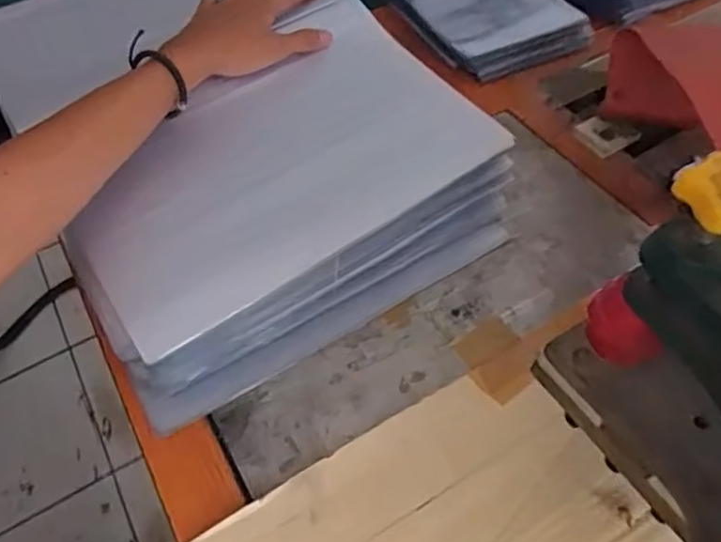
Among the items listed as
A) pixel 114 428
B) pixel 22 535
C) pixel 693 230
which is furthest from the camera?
pixel 114 428

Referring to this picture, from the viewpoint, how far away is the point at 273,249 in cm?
44.2

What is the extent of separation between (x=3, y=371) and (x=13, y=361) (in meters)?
0.028

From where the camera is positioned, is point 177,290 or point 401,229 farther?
point 401,229

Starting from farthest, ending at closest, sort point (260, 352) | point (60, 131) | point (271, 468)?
1. point (260, 352)
2. point (271, 468)
3. point (60, 131)

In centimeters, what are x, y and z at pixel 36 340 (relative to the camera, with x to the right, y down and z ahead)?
(-70.4, 14.9, 129.4)

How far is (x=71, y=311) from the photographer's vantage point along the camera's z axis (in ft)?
4.389

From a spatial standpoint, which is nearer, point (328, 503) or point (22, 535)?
point (328, 503)

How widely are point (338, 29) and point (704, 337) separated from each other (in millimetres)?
393

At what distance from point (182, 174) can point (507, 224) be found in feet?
0.923

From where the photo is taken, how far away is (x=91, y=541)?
1147 millimetres

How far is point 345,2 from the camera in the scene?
58.1cm

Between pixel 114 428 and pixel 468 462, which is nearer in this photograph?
pixel 468 462

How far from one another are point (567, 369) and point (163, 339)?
0.240m

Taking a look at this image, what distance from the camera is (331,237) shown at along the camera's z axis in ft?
1.479

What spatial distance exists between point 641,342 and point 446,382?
0.160 m

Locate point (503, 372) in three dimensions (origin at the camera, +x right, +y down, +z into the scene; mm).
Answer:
(99, 69, 483)

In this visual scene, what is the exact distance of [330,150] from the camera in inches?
19.29

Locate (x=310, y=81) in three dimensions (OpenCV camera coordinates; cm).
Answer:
(-4.5, -16.9, 53.3)

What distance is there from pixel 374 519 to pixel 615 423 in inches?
6.21

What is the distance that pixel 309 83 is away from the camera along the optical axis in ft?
1.744

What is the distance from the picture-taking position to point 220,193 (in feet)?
1.511

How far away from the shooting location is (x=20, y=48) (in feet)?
2.077
